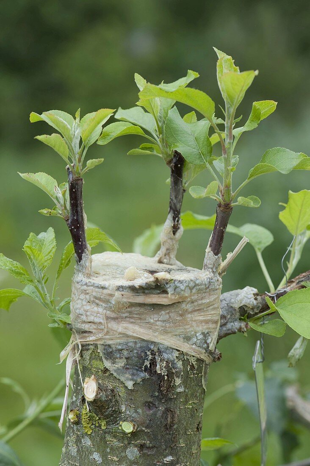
(1) Let me check the distance from the green leaf near (183, 97) to the cut branch stub on trunk near (173, 213). A rough figure will do.
Solution: Approx. 14 cm
(2) Let me check the distance from the grafting tape wrap near (148, 303) to the side branch near (76, 214). A rough figure will do.
Solution: Approx. 8 cm
(3) Let me check the distance from the spot at (197, 156) to the spot at (177, 361). A rough figure will do.
Solution: Approx. 15 cm
(4) Let me check the distance from the spot at (186, 384) to the spot at (256, 300). A rough figure will do.
Solution: Approx. 10 cm
(5) Between the green leaf near (183, 97) and the spot at (256, 300), which is nearer the lens?
Solution: The green leaf near (183, 97)
(6) Find the depth of the cut branch stub on trunk near (173, 213). A rough figure will do.
Solution: Approx. 61 cm
(7) I want to know how far the side branch near (76, 214) is from the camera. A rough figure will do.
Solution: Approx. 54 cm
(8) the depth at the spot at (197, 156)? A rough figure will do.
Solution: Approx. 54 cm
